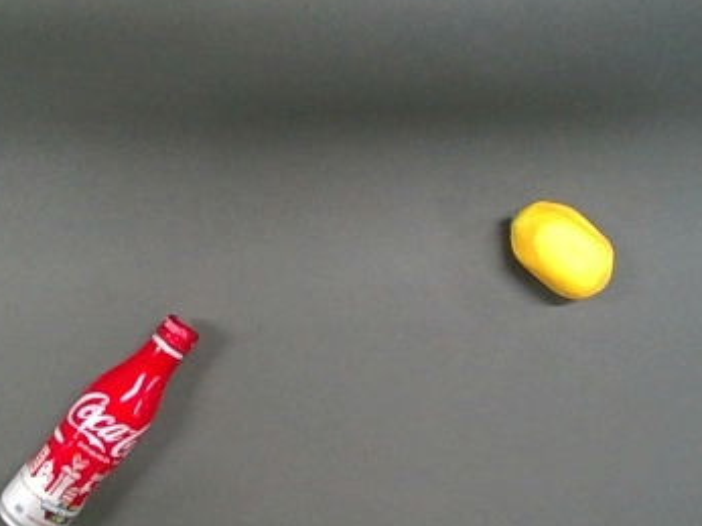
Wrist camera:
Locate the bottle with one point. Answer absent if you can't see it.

(94, 431)

